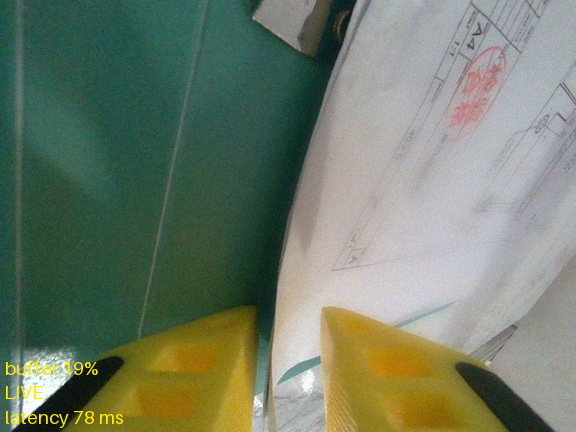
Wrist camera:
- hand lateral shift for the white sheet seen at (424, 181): right: 4.1 cm
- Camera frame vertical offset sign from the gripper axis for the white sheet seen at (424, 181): up
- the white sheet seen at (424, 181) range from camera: 10.8 cm
